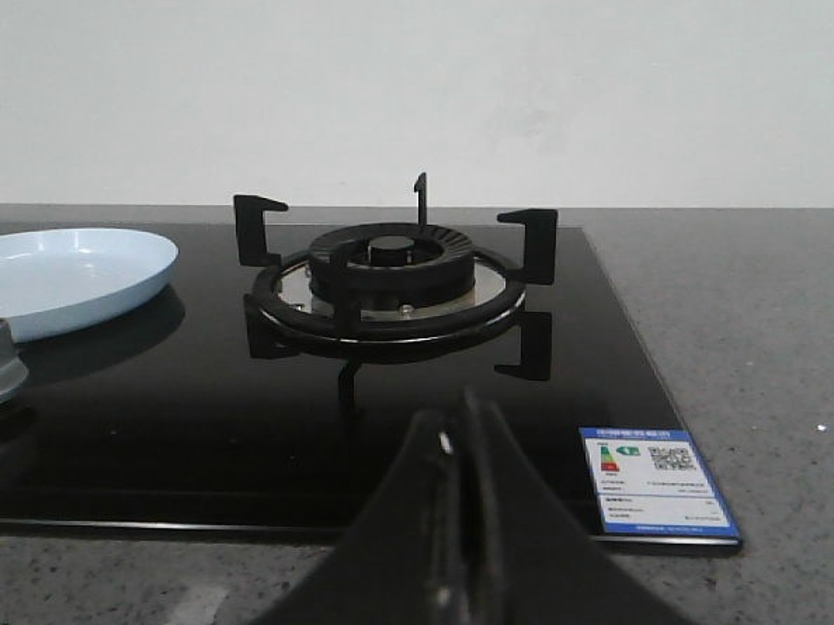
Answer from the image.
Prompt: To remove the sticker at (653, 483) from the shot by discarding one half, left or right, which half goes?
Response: Right.

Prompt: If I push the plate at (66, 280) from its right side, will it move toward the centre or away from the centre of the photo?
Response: Away from the centre.

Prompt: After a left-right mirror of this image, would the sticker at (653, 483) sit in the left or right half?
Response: Left.

